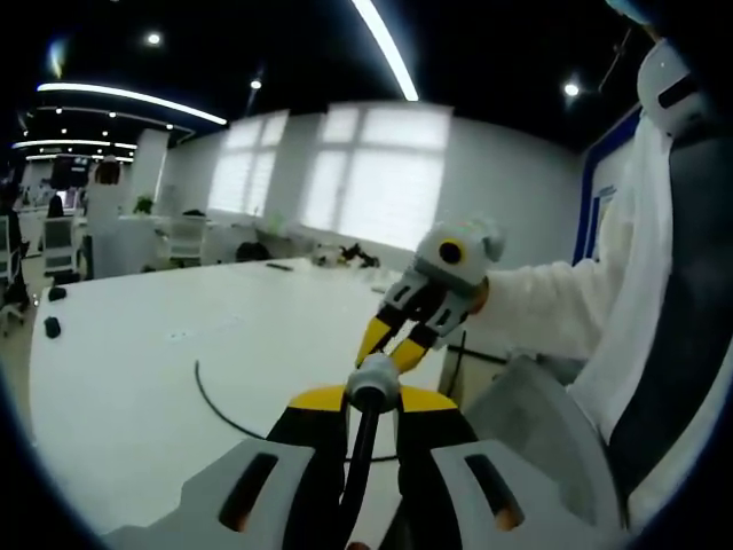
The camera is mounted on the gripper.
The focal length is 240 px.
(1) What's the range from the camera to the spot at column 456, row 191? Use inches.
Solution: 89.4 inches.
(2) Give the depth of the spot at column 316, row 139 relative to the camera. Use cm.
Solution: 271.9 centimetres.
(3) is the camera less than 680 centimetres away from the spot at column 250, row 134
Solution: Yes.
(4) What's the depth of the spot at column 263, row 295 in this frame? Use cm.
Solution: 91.4 centimetres.
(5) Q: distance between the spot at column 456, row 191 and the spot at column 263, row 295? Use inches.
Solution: 83.2 inches.
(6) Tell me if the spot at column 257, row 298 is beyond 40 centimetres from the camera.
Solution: Yes.
